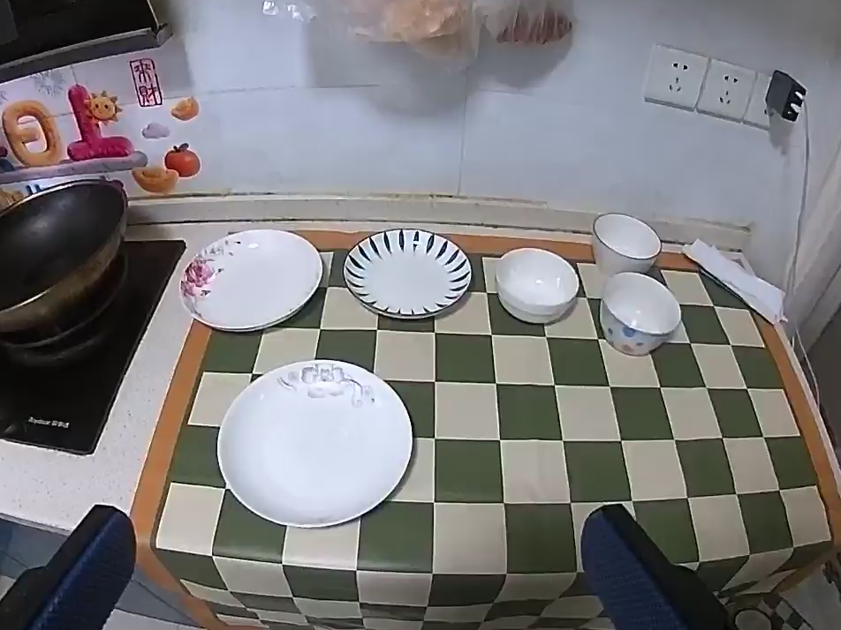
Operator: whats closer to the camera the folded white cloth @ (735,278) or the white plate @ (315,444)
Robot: white plate
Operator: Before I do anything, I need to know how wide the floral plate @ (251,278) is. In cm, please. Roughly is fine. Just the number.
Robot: 20
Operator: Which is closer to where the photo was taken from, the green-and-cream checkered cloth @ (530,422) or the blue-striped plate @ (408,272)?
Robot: green-and-cream checkered cloth
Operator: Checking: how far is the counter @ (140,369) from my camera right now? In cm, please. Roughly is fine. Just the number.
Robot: 67
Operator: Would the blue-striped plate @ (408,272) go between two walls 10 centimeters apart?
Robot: nope
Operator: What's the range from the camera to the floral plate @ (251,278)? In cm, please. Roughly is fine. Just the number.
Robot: 77
